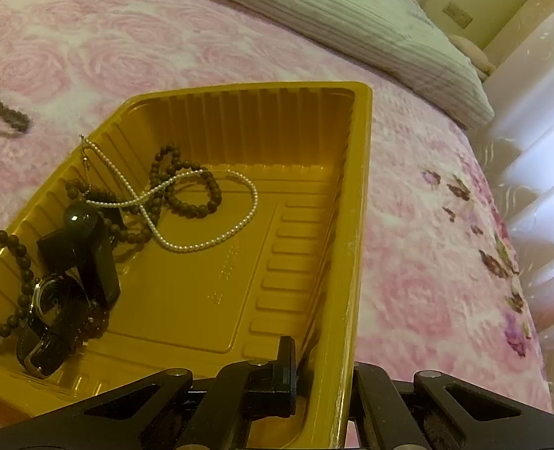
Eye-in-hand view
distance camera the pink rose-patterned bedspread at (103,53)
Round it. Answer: Estimated at 39 cm.
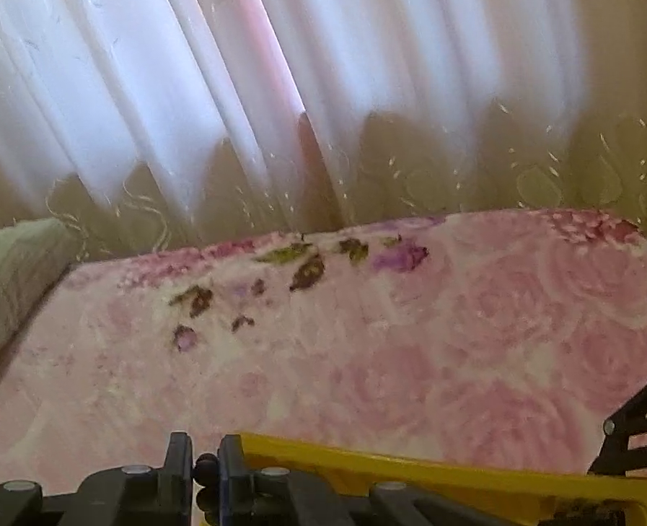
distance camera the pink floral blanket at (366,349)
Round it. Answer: Estimated at 52 cm.
